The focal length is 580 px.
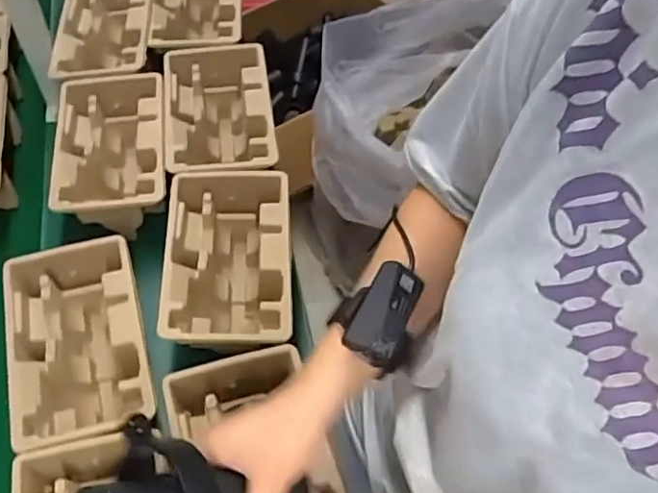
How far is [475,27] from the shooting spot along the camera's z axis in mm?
1304

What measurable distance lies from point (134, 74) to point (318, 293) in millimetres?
899

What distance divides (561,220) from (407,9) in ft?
3.66

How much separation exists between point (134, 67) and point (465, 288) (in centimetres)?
63.4

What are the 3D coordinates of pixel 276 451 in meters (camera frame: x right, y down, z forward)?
(-0.038, 0.141, 0.396)

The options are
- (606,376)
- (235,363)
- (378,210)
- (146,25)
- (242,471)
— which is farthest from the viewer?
(378,210)

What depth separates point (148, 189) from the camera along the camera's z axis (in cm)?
70.1

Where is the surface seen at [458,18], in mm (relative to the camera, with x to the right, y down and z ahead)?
(259, -479, 1285)

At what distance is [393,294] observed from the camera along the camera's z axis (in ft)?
1.32

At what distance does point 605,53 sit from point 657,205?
0.06m

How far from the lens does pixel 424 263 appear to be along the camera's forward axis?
45.6 centimetres

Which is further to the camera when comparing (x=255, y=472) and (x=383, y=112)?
(x=383, y=112)

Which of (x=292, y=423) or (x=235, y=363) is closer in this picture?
(x=292, y=423)

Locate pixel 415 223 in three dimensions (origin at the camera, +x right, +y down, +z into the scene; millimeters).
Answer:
(62, -18, 460)

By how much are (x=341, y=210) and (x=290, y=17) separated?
0.66m

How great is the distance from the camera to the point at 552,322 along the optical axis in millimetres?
271

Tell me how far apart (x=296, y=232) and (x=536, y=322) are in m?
1.25

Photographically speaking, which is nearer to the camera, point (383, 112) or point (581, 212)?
point (581, 212)

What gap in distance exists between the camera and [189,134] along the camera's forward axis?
776 mm

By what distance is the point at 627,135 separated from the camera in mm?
247

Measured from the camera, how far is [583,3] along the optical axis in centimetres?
25.9

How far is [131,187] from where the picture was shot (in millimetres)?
816

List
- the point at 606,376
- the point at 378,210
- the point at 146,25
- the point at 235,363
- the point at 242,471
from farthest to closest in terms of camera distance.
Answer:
the point at 378,210, the point at 146,25, the point at 235,363, the point at 242,471, the point at 606,376
